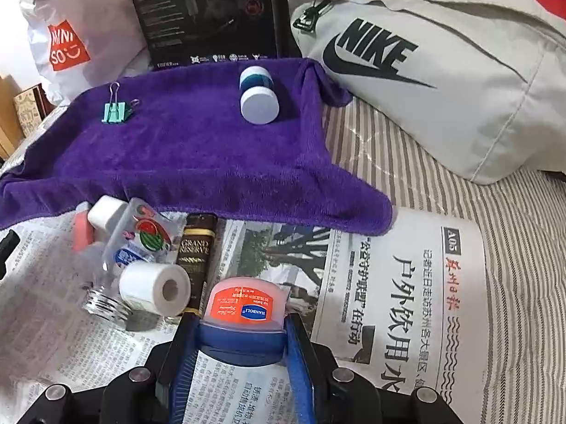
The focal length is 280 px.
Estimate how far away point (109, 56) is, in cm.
33.5
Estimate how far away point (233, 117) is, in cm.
27.0
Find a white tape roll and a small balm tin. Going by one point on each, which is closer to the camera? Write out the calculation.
White tape roll: at (155, 288), depth ≈ 14.1 cm
Small balm tin: at (245, 311), depth ≈ 11.1 cm
Depths: 11.1 < 14.1
Answer: small balm tin
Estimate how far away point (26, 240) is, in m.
0.233
